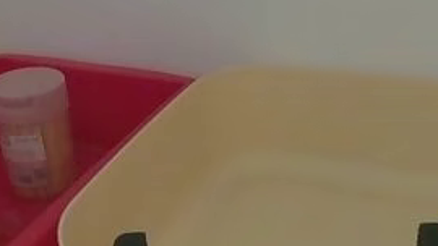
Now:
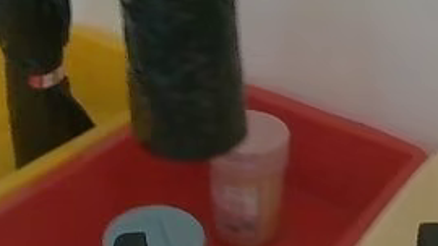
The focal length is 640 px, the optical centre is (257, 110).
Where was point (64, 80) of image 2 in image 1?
out of view
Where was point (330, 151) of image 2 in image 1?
[112, 99]
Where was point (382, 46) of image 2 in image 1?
out of view
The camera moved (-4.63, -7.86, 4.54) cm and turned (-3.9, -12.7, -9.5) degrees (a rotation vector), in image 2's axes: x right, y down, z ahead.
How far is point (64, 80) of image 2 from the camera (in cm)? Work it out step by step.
Match in image 1: out of view, so can't triangulate
Depth ≈ 44.8 cm
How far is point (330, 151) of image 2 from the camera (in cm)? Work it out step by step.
Match in image 1: (112, 99)
Lens distortion: small
Corrected for the turn = (112, 99) rotated by (3.9, 12.7, 9.5) degrees = (263, 44)
Shift in y = 44 - 151 = -107 px
Pixels from centre = 44 - 110 = -66 px
Depth = (focal length × move down - pixels from centre × move ahead) / shift = (640 × (-7.86) - (-66) × 4.54) / (-107) = (-5030.4 - (-299.64)) / (-107) = -4730.76 / (-107) = 44.2 cm
